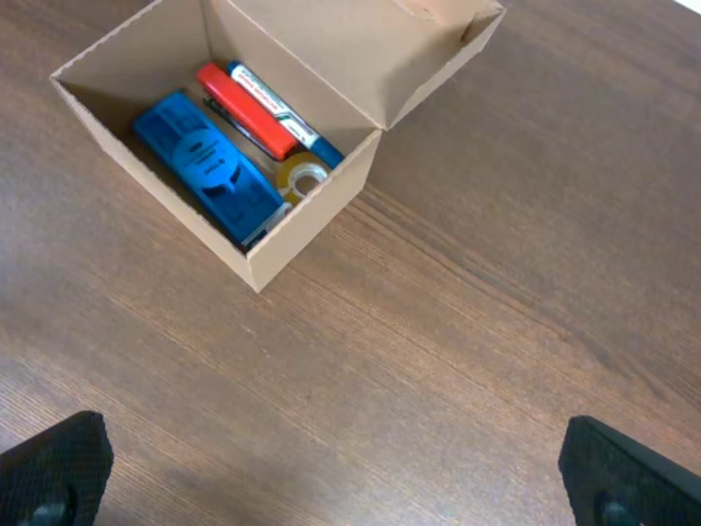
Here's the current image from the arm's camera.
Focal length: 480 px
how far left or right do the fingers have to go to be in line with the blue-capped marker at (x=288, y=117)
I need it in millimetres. Left 44 millimetres
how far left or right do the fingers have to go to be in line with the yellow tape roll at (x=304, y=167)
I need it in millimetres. Left 31 millimetres
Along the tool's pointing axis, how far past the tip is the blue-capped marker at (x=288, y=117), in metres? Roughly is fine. 0.34 metres
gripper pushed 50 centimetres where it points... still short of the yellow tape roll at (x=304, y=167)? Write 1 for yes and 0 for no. 0
